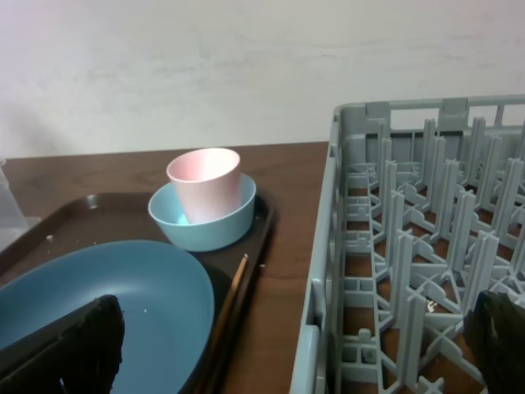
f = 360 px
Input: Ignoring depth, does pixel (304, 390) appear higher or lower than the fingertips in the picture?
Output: Lower.
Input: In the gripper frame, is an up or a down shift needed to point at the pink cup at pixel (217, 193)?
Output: Down.
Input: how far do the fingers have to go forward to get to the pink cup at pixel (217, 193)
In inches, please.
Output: 9.7 in.
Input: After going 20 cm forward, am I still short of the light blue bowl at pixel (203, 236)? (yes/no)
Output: Yes.
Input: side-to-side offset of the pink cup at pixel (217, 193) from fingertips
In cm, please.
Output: Left by 7.3 cm.
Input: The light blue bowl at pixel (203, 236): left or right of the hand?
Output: Left.
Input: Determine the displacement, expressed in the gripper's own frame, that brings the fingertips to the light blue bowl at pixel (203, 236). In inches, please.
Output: Left by 3.5 in, down by 4.6 in, forward by 9.4 in.
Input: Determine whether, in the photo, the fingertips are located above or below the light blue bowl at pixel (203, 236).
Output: Below.
